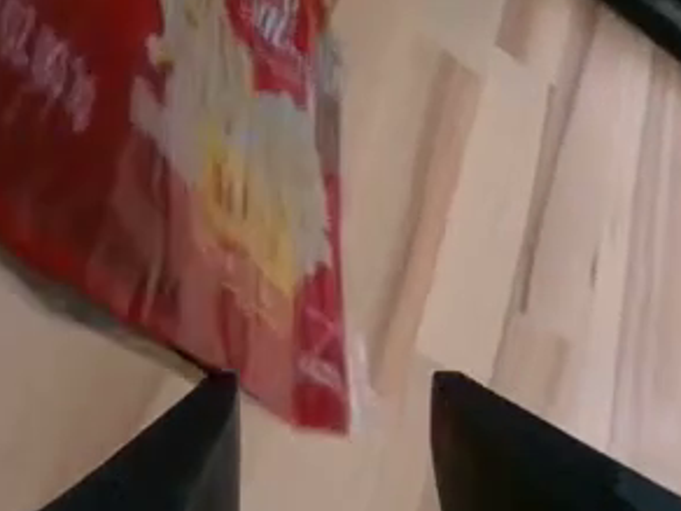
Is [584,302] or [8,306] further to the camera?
[584,302]

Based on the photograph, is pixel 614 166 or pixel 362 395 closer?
pixel 362 395

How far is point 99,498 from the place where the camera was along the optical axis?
0.07 metres

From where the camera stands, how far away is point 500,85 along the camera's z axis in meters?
0.43

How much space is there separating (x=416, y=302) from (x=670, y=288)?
0.18 meters

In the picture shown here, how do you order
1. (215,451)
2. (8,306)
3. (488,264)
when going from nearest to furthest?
1. (215,451)
2. (8,306)
3. (488,264)

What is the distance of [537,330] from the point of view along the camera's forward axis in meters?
0.37

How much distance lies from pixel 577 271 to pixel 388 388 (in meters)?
0.14

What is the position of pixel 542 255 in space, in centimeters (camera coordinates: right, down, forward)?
(10.1, 0.0, 39.2)

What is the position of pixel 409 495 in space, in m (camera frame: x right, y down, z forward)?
(0.026, 0.095, 0.298)

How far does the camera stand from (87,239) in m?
0.25

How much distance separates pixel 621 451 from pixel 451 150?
166mm

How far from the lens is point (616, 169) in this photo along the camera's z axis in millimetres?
454

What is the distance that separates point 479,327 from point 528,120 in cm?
13.8

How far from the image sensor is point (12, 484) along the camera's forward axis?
225 mm

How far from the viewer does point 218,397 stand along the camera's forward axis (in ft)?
0.31

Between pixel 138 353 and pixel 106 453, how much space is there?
0.04m

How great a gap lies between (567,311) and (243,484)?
0.20m

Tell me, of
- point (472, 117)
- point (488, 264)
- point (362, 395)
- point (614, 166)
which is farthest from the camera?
point (614, 166)

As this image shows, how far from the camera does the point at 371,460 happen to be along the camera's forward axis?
29.5 cm

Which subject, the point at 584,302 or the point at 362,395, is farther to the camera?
the point at 584,302

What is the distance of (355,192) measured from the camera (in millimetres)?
343

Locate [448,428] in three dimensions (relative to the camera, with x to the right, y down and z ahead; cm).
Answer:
(1.3, 2.2, 9.6)
